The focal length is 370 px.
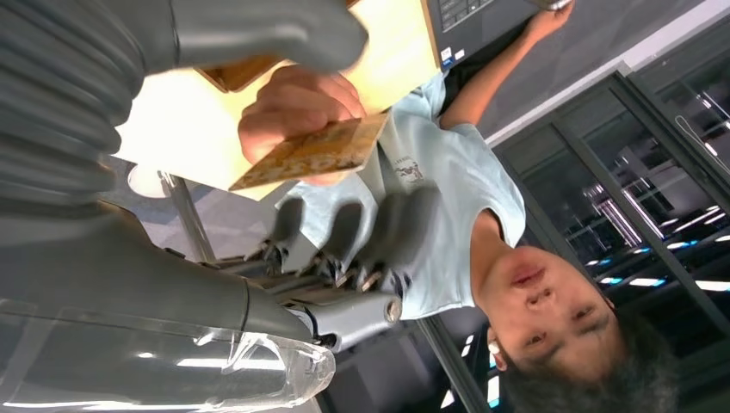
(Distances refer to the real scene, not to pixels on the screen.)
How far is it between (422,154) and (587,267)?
11.747ft

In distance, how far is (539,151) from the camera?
3.643 meters

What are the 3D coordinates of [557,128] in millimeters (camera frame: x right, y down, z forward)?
(1917, -821, 3646)

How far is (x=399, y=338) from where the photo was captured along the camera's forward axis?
3431mm

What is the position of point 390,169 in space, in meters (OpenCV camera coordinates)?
(0.048, -0.074, 0.665)

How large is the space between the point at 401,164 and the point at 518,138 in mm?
3406

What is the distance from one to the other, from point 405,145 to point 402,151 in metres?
0.016

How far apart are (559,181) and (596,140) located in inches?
22.43

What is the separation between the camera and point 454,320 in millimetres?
3448

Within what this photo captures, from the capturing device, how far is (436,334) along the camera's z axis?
10.736 feet

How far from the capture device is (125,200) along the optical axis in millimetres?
1618

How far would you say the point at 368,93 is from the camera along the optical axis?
603 millimetres

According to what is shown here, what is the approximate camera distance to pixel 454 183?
0.661 meters

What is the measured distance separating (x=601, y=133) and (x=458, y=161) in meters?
3.711

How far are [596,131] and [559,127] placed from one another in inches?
14.71

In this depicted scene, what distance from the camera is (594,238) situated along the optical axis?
354.7cm

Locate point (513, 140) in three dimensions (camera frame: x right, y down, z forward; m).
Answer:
(1.487, -0.704, 3.667)

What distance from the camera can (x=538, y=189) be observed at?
357.7cm
